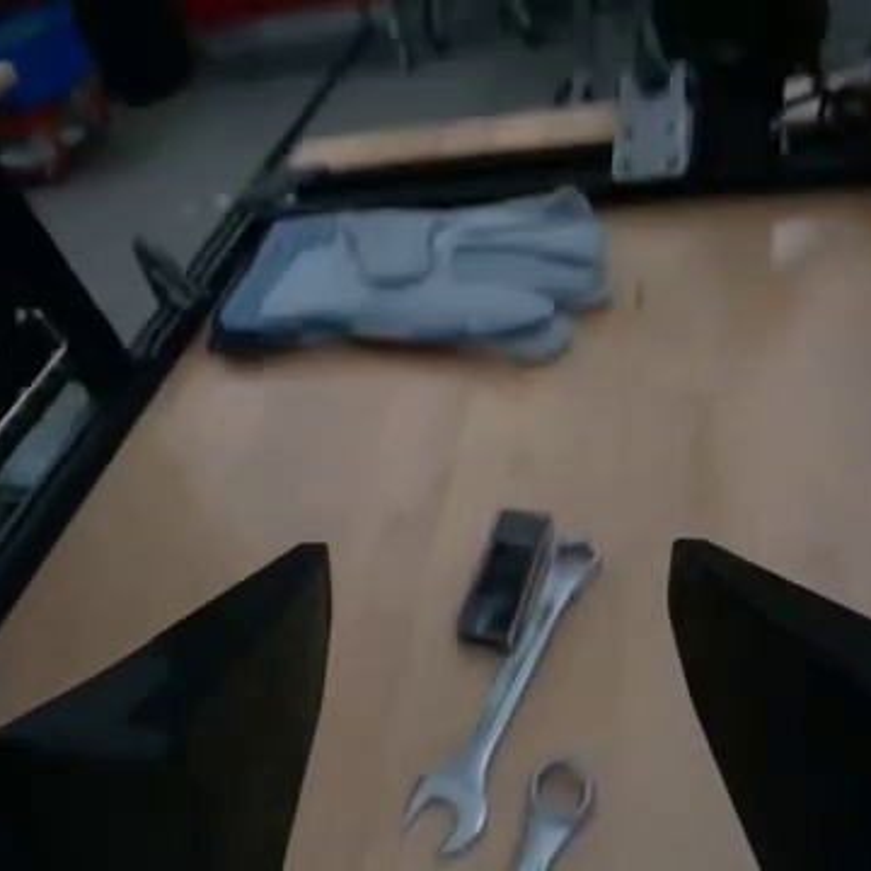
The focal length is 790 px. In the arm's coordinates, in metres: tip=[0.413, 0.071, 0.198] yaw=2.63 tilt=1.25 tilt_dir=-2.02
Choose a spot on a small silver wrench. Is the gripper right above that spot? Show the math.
Small silver wrench: pixel (555, 821)
Spot straight below the gripper: below the image
Error right in the image ≈ 0.000 m
Error up in the image ≈ 0.056 m
Image right, in the arm's axes = (cos(yaw), sin(yaw)) = (cos(2.63), sin(2.63)) = (-0.872, 0.490)
Image up, in the arm's axes = (-sin(yaw), cos(yaw)) = (-0.490, -0.872)
Move = error right · image right + error up · image up = 0.000 · (-0.872, 0.490) + 0.056 · (-0.490, -0.872) = (-0.027, -0.049) m
Target = tip + move = (0.413, 0.071) + (-0.027, -0.049) = (0.386, 0.022) m
Length of the move = √((-0.027)² + (-0.049)²) = 0.056 m
Lined up (within 0.02 m)? 0.056 ≥ 0.02, so no
